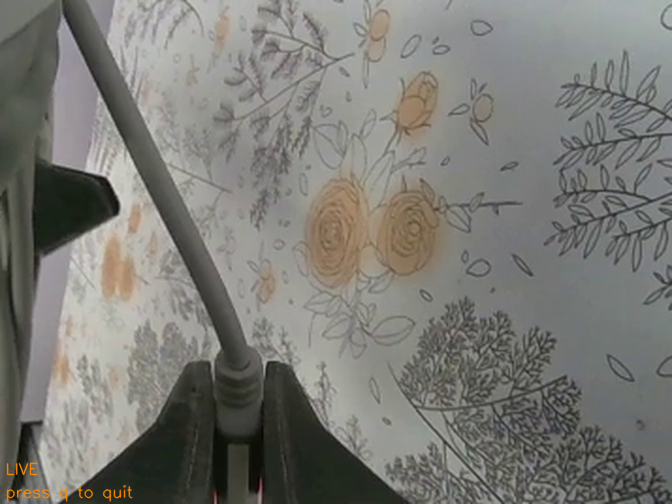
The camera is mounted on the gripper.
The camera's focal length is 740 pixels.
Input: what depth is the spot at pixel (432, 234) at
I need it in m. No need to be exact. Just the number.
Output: 0.22
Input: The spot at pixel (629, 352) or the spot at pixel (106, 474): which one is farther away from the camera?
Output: spot at pixel (629, 352)
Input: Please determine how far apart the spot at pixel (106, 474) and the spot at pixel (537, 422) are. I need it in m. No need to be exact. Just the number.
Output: 0.12
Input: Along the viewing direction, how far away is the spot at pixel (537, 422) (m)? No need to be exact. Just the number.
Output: 0.18
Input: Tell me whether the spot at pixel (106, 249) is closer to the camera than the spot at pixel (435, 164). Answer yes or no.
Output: no
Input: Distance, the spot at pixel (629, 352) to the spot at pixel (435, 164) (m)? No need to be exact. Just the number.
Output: 0.08
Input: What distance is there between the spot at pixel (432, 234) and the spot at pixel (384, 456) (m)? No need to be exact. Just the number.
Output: 0.07
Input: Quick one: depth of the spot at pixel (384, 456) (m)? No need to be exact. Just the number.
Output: 0.23
